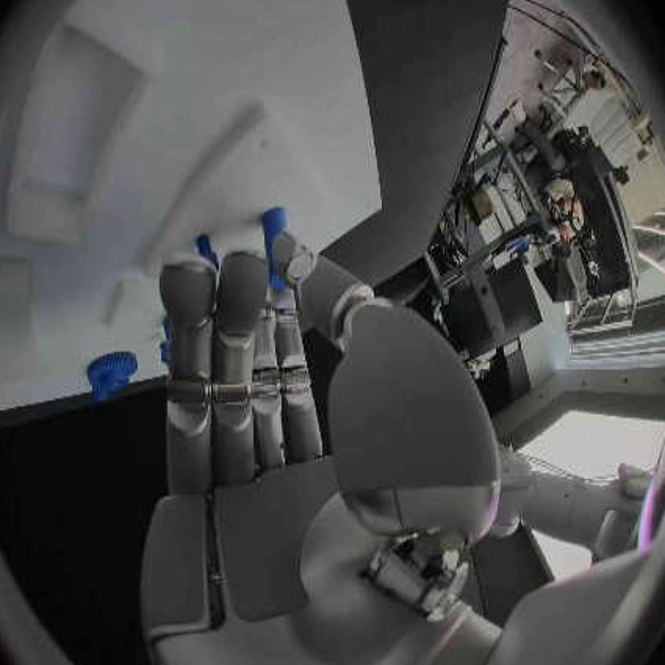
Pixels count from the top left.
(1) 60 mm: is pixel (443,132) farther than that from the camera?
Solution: yes
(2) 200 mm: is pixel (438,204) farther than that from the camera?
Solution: yes
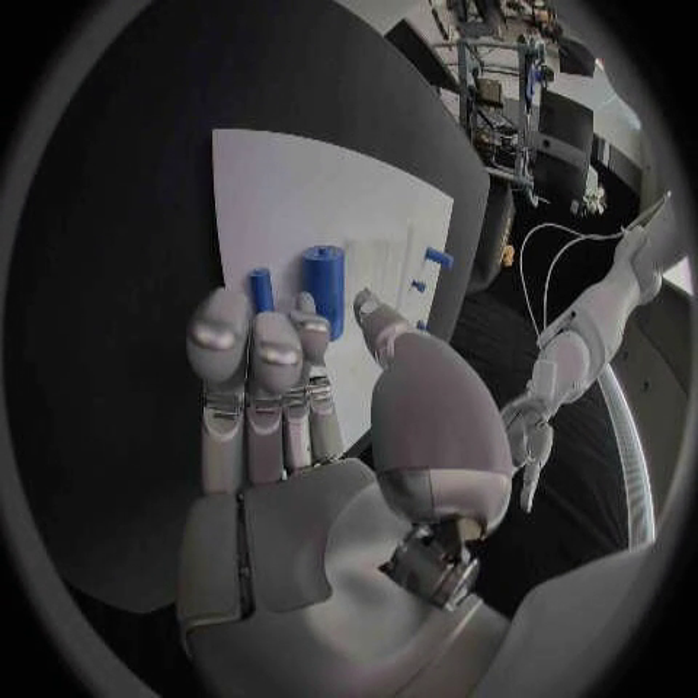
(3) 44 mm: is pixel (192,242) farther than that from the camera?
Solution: yes
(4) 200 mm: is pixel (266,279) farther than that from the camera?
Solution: no
